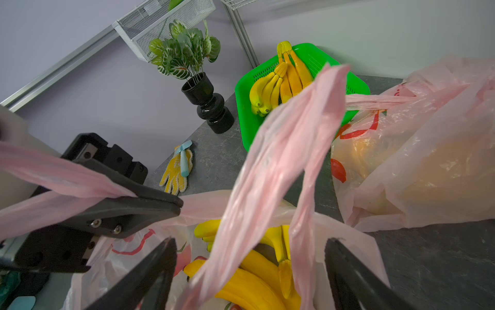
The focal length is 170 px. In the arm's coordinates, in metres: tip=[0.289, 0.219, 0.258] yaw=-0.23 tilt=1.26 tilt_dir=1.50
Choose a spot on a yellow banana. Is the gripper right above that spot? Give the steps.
Yellow banana: at (254, 281)
Where the gripper would land: (322, 300)
Error right in the picture ≈ -0.078 m
Error up in the picture ≈ 0.016 m
Picture right, in the arm's axes = (cos(yaw), sin(yaw)) = (cos(-0.23), sin(-0.23)) = (0.974, -0.228)
Picture up, in the arm's axes = (-sin(yaw), cos(yaw)) = (0.228, 0.974)
Move = error right × picture right + error up × picture up = -0.078 × (0.974, -0.228) + 0.016 × (0.228, 0.974) = (-0.072, 0.033) m
Target = tip + move = (0.289, 0.219) + (-0.072, 0.033) = (0.217, 0.252) m
Length of the move = √((-0.072)² + 0.033²) = 0.079 m
Lined up (within 0.02 m)? 0.079 ≥ 0.02, so no
